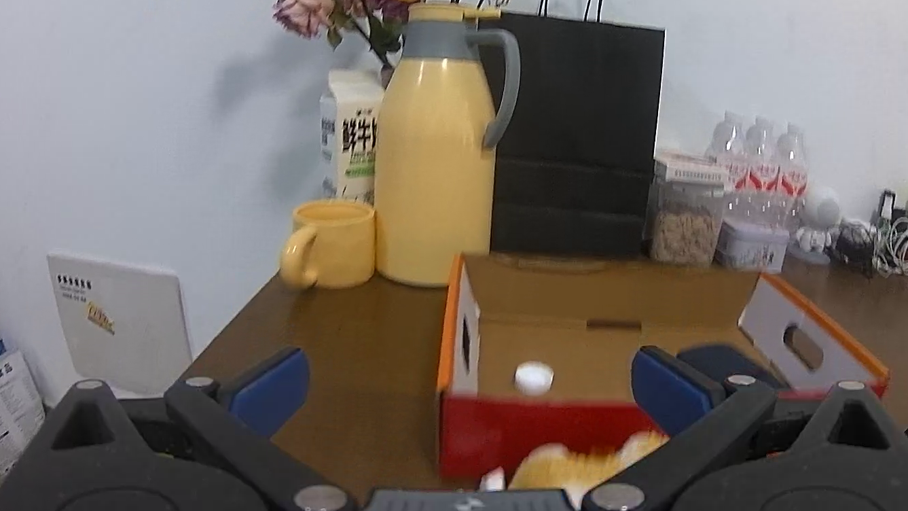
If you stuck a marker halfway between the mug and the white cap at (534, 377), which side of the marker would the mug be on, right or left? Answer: left
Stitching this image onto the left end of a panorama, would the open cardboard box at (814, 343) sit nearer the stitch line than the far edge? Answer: yes
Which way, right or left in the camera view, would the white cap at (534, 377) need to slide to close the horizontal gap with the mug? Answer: left
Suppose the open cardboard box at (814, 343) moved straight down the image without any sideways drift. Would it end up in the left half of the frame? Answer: no
